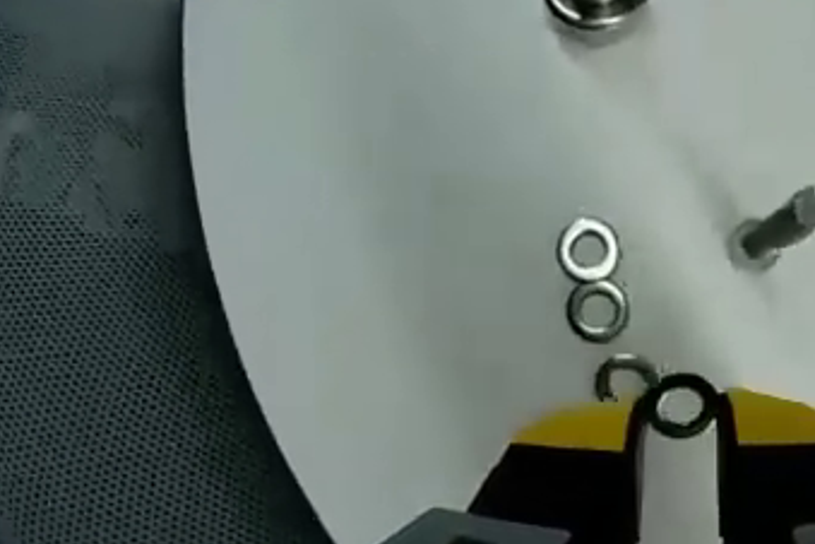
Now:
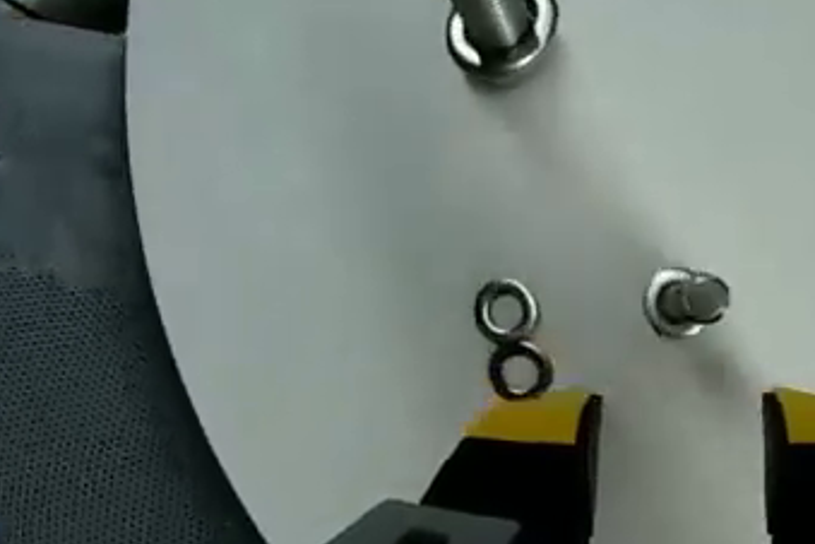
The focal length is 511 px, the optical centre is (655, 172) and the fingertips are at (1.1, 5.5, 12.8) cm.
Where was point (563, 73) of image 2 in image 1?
[653, 36]
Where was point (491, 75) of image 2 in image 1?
[585, 30]
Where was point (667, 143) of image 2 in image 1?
[745, 103]
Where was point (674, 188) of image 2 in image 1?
[751, 144]
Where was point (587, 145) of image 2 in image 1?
[672, 102]
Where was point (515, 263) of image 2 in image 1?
[598, 207]
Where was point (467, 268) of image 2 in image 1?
[550, 209]
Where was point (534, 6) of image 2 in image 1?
out of view
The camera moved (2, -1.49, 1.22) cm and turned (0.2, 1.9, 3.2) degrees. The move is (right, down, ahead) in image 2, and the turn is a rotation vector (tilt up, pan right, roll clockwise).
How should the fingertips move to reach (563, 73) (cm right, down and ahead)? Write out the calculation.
Same point in image 1: (653, 36)
Lens distortion: small
Without the rotation = (653, 36) rotated by (-0.2, -1.9, -3.2) degrees = (629, 39)
Disparity in x = 629 − 563 = 66 px
Pixels from centre = 629 − 655 = -26 px
Depth = (focal length × move right − pixels from centre × move ahead) / disparity = (511 × 2 − (-26) × 1.22) / 66 = (1022 − (-31.72)) / 66 = 1053.72 / 66 = 16.0 cm
Right of the camera = (x − centre x) × depth / focal length = (563 − 655) × 16.0 / 511 = -2.9 cm
Down from the camera = (y − centre y) × depth / focal length = (73 − 172) × 16.0 / 511 = -3.1 cm
Offset = (right, down, depth) − fingertips = (-2.9, -3.1, 16.0) − (1.1, 5.5, 12.8) = (-4.0, -8.6, 3.2) cm
Would closing now pinch that exact spot? no
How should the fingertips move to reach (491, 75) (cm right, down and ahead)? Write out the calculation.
Same point in image 1: (585, 30)
Lens distortion: too large to triangulate
Depth ≈ 15.1 cm
Right of the camera ≈ -5.1 cm
Down from the camera ≈ -3.0 cm
Offset = (right, down, depth) − fingertips = (-5.1, -3.0, 15.1) − (1.1, 5.5, 12.8) = (-6.2, -8.5, 2.3) cm
Would closing now pinch that exact spot? no
